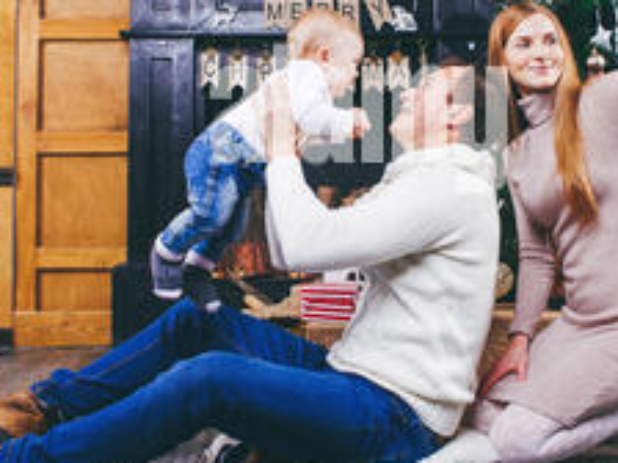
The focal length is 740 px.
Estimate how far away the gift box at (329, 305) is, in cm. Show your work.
Edge pixels: (300, 302), (357, 302)
True size ≈ 19.1 cm
Apparent size = 357 − 300 = 57 px
Distance from the camera = focal length × true size ÷ apparent size = 740 × 19.1 ÷ 57 = 248.0 cm
